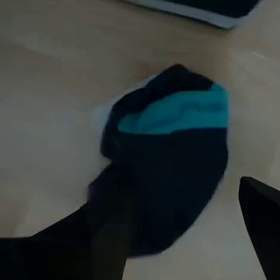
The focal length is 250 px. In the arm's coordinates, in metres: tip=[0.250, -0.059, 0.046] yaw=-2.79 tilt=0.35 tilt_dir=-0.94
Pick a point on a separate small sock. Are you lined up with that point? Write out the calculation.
Separate small sock: pixel (166, 148)
Where the gripper would land: (188, 174)
Offset right in the image: about -0.013 m
Offset up in the image: about 0.014 m
Image right, in the arm's axes = (cos(yaw), sin(yaw)) = (cos(-2.79), sin(-2.79)) = (-0.939, -0.344)
Image up, in the arm's axes = (-sin(yaw), cos(yaw)) = (0.344, -0.939)
Move = offset right * image right + offset up * image up = -0.013 * (-0.939, -0.344) + 0.014 * (0.344, -0.939) = (0.017, -0.009) m
Goal = tip + move = (0.250, -0.059) + (0.017, -0.009) = (0.267, -0.068) m
Length of the move = sqrt(0.017^2 + (-0.009)^2) = 0.019 m
Lined up (within 0.02 m)? 0.019 < 0.02, so yes
